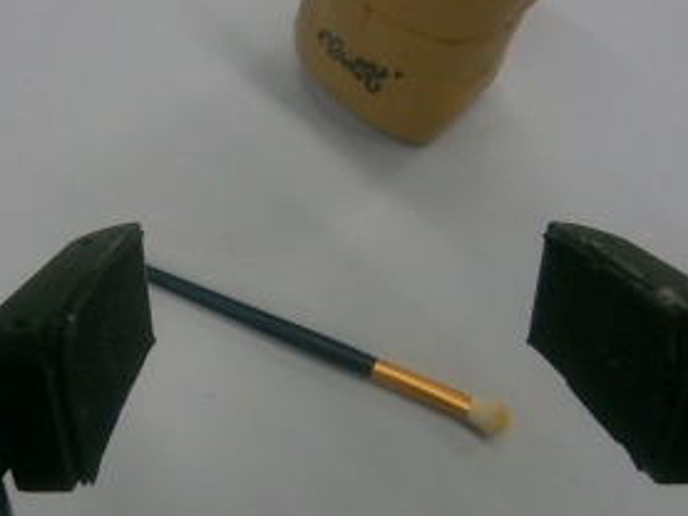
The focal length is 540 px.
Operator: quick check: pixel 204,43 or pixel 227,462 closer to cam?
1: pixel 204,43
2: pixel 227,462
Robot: 2: pixel 227,462
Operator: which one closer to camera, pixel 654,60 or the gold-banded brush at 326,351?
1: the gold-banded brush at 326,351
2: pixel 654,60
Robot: 1: the gold-banded brush at 326,351
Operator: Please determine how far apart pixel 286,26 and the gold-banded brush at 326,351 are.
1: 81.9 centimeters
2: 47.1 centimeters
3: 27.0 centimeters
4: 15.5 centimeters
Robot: 4: 15.5 centimeters
